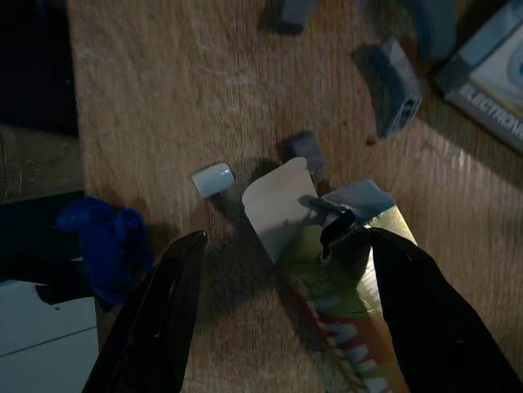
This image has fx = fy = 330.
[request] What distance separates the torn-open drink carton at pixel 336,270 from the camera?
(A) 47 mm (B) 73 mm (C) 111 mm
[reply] (C)
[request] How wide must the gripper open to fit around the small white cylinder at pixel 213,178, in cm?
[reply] 1.1 cm
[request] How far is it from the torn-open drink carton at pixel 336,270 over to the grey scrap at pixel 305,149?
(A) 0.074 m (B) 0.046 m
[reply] (B)
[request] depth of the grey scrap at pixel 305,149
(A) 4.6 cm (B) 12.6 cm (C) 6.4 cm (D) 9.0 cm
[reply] (B)
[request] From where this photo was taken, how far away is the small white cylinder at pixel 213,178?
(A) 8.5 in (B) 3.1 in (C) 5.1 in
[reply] (C)
